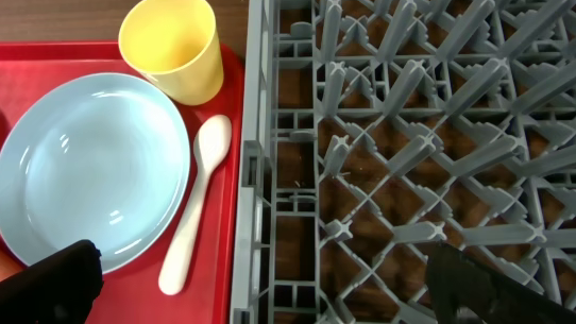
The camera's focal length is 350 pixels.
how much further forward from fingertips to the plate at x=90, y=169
20.6 cm
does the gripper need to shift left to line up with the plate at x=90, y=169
yes
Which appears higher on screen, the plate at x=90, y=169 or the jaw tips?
the plate at x=90, y=169
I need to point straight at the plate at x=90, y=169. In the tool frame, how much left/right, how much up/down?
left by 16.3 cm, down by 9.5 cm
